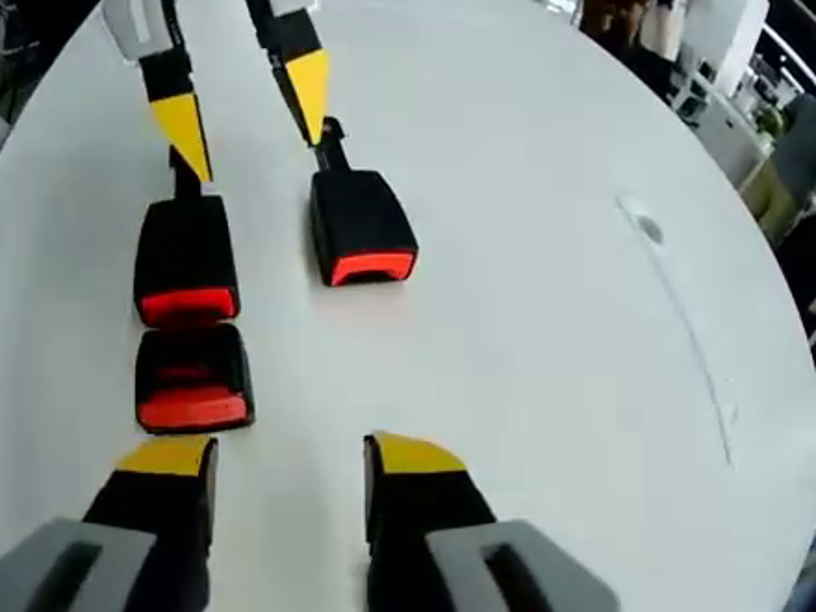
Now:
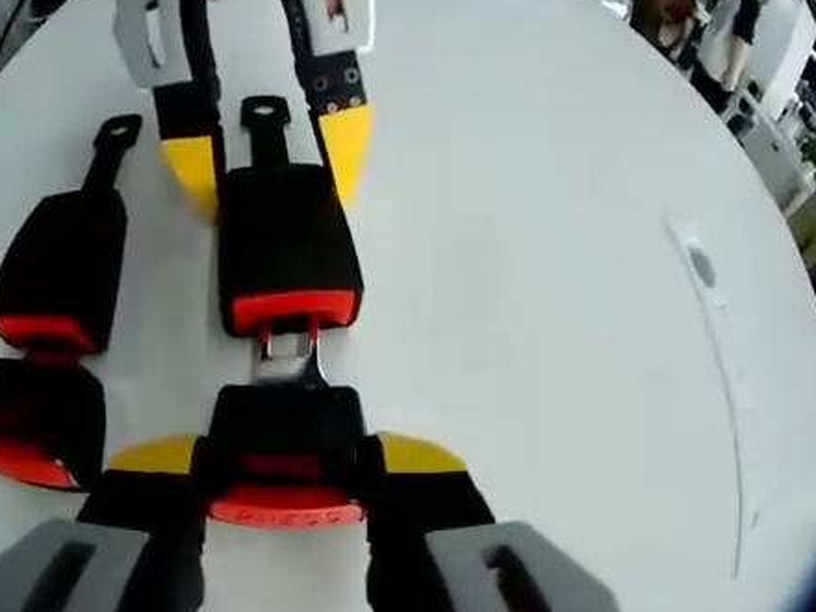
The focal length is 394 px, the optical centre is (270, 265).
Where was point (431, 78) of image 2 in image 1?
[419, 99]
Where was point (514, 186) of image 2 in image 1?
[494, 178]
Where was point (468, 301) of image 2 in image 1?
[476, 259]
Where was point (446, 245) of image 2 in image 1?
[454, 223]
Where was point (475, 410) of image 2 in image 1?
[497, 329]
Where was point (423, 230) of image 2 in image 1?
[437, 214]
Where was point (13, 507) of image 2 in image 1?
hidden
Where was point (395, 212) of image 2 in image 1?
[416, 202]
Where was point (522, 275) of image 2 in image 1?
[509, 239]
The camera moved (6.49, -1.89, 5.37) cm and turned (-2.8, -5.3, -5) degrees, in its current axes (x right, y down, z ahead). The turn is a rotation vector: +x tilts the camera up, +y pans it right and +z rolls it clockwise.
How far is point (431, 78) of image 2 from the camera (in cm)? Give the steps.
In image 1: (419, 99)
Lens distortion: too large to triangulate
Estimated depth ≈ 26.2 cm
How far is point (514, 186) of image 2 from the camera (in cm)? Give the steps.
In image 1: (494, 178)
Lens distortion: too large to triangulate
Estimated depth ≈ 20.2 cm
